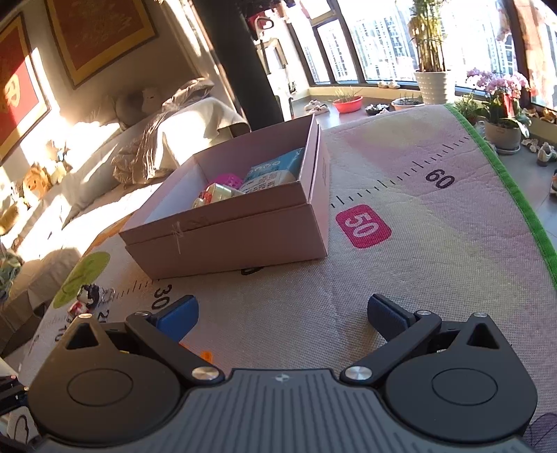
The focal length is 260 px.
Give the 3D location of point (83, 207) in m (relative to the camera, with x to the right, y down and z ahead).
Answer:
(-1.276, -0.185, 1.306)

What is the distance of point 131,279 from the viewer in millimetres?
283

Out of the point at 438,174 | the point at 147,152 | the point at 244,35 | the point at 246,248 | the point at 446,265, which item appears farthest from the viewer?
the point at 244,35

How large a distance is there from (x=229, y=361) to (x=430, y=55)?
6.597 feet

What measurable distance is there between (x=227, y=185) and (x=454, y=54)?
6.682 feet

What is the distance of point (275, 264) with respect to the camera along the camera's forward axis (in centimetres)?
21.3

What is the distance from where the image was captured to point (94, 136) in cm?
120.8

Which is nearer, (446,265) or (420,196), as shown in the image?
(446,265)

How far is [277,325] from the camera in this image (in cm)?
16.7

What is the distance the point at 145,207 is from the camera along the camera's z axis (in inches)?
10.64

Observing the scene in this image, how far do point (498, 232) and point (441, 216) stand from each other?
0.053 metres

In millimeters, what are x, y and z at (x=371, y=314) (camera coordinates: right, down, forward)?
(49, 43, 133)

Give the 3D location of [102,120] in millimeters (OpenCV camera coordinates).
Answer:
(-1140, -734, 1235)

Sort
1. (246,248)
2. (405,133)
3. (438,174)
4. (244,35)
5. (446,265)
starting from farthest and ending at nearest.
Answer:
(244,35)
(405,133)
(438,174)
(246,248)
(446,265)

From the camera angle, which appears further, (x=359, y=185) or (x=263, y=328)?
(x=359, y=185)

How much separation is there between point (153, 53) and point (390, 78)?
2.357m

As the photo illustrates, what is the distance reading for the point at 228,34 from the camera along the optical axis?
1053 mm

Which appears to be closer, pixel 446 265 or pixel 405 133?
pixel 446 265

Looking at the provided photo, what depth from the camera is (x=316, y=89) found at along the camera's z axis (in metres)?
3.426

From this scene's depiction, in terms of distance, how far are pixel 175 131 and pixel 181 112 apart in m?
0.080

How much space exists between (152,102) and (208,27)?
0.603 metres

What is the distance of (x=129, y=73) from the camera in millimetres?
1214

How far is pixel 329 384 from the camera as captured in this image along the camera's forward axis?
0.050 metres
